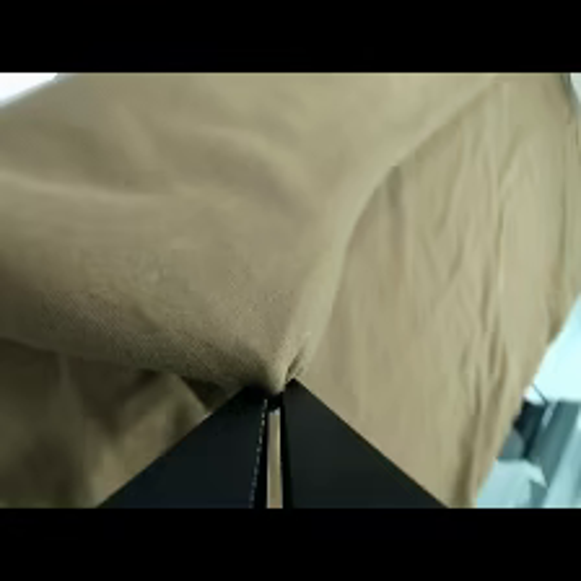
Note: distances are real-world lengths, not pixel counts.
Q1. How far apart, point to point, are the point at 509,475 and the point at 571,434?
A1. 0.119 meters

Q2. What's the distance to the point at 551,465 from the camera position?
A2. 0.575 meters

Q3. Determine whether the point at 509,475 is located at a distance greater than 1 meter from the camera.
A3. nope

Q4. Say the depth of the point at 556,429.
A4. 0.600 meters

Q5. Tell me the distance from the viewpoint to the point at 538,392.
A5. 0.582 meters

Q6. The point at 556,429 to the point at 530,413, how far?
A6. 0.050 meters

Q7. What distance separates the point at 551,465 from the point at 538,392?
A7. 0.067 meters

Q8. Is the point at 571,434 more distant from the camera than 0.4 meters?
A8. yep

